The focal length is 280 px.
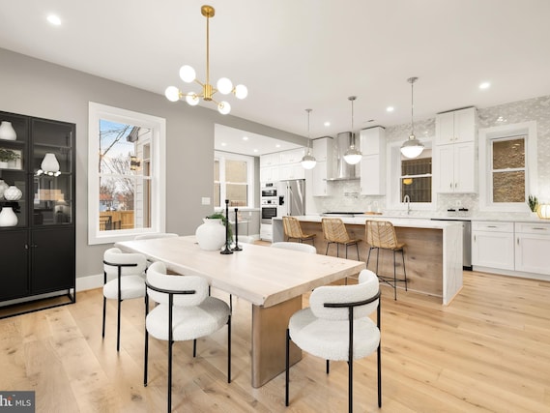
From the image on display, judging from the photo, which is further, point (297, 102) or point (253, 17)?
point (297, 102)

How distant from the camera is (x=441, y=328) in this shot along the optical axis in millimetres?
2555

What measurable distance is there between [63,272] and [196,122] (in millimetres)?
2781

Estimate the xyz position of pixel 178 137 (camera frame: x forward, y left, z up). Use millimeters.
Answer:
(4424, 1495, 1063)

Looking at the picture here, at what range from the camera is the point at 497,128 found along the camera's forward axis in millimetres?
4748

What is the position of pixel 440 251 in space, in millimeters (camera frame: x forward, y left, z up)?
(3235, -1890, -519)

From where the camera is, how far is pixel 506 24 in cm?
260

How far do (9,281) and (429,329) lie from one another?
4048 mm

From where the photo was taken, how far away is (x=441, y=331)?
2497mm

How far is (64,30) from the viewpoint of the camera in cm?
272

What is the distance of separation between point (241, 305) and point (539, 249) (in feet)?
14.0

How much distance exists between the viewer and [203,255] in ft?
6.98

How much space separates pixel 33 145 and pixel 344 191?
5.77m

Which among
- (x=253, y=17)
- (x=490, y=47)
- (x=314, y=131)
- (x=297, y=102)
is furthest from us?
(x=314, y=131)

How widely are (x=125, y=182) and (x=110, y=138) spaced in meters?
0.63

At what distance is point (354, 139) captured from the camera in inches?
258

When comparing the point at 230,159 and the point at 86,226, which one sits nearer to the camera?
the point at 86,226

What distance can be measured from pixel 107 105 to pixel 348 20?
3.10 m

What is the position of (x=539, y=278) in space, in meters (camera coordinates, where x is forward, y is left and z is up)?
(4.06, -3.81, -1.03)

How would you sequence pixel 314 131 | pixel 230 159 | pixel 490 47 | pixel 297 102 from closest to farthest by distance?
pixel 490 47 < pixel 297 102 < pixel 314 131 < pixel 230 159

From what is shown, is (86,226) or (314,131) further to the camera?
(314,131)

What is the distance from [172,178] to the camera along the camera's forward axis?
14.3 feet

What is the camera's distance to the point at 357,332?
1467 mm
